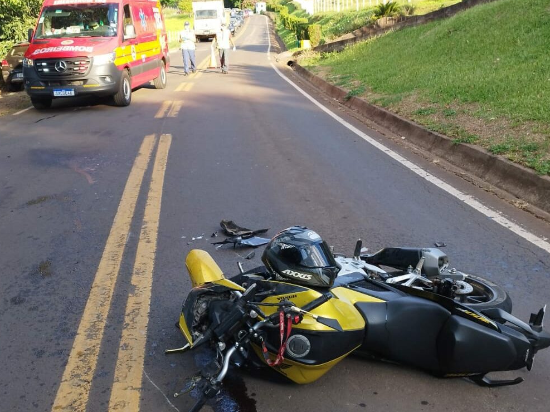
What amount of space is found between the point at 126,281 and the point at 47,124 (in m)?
8.70

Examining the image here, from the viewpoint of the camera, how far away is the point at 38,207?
263 inches

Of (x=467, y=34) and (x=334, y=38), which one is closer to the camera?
(x=467, y=34)

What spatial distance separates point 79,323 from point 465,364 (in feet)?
8.17

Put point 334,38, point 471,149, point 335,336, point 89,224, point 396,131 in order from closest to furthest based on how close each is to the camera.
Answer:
point 335,336, point 89,224, point 471,149, point 396,131, point 334,38

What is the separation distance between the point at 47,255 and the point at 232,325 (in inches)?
110

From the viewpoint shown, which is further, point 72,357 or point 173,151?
point 173,151

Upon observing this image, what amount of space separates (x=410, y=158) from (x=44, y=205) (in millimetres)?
5020

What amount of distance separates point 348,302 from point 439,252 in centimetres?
88

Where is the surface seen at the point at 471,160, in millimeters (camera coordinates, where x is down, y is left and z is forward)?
(-615, -2641, 8270)

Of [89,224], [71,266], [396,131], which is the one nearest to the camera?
[71,266]

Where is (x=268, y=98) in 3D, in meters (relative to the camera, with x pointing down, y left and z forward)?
(-2.78, 0.17, 15.89)

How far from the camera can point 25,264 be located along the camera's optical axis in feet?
16.8

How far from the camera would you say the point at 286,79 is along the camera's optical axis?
2150cm

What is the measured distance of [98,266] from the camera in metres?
5.00

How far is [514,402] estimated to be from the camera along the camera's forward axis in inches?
128

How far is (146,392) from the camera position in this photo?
3.30 meters

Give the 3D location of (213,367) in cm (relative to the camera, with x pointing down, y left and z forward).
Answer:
(86, 33, 318)

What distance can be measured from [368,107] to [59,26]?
740 cm

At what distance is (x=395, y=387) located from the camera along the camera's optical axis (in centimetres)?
338

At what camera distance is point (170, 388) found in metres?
3.35

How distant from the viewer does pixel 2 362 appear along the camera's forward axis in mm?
3610
